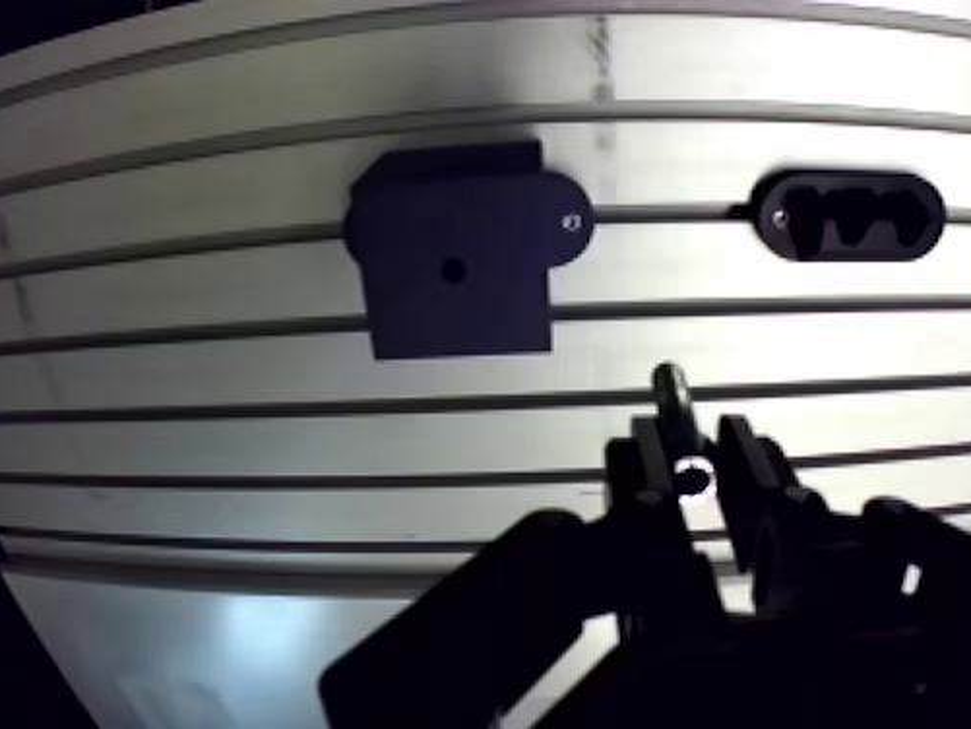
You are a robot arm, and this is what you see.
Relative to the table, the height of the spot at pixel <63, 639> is 16 mm.
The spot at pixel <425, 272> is 70 mm above the table.
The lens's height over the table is 342 mm.
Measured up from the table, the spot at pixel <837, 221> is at 36 mm.
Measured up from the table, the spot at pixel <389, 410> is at 0 mm.
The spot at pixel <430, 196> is 69 mm above the table.
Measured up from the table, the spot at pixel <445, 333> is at 71 mm.
